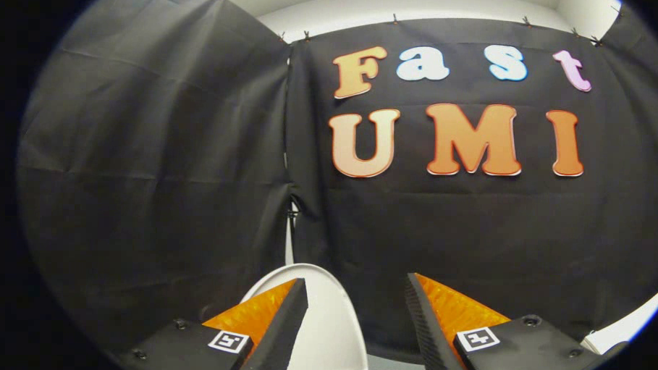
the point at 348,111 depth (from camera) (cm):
110.8
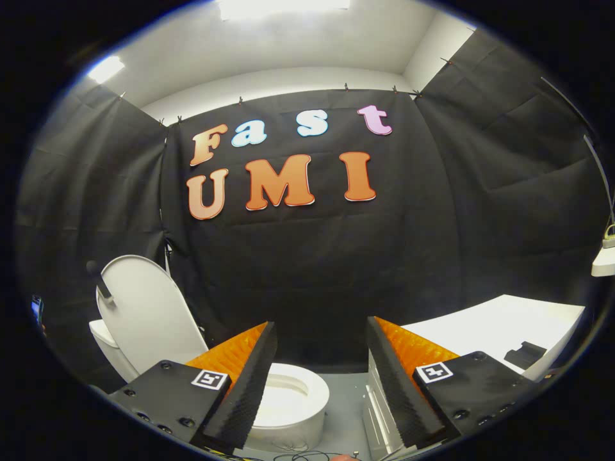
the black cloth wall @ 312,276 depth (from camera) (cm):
106.2
